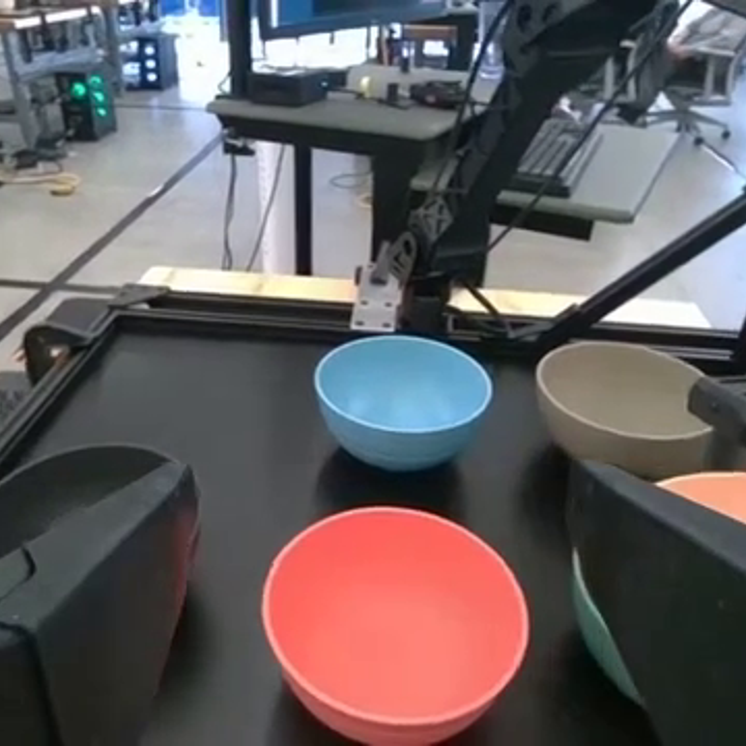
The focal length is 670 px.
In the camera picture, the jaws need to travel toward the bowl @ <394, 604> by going down.
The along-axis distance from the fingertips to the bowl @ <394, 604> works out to 26.9 cm.
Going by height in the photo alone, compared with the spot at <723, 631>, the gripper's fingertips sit higher.
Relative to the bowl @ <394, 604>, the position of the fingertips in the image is higher.
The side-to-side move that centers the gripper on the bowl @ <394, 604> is 3.5 cm to the right.
